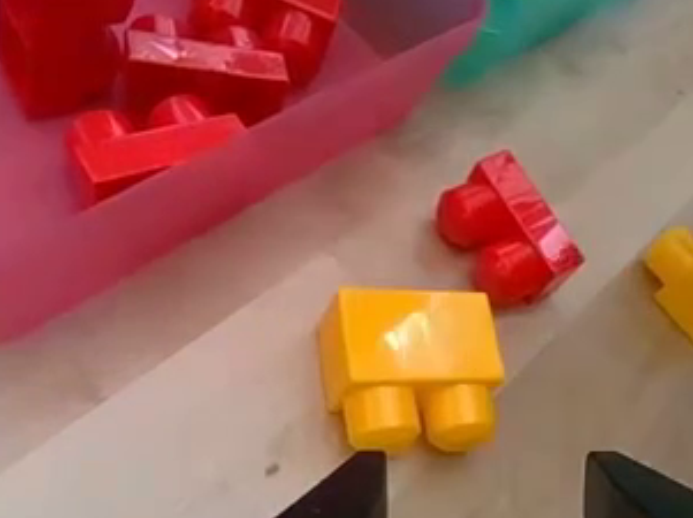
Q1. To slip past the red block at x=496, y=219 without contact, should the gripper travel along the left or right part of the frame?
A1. left

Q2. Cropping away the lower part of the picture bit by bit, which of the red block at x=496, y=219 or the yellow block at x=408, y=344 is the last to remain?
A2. the red block

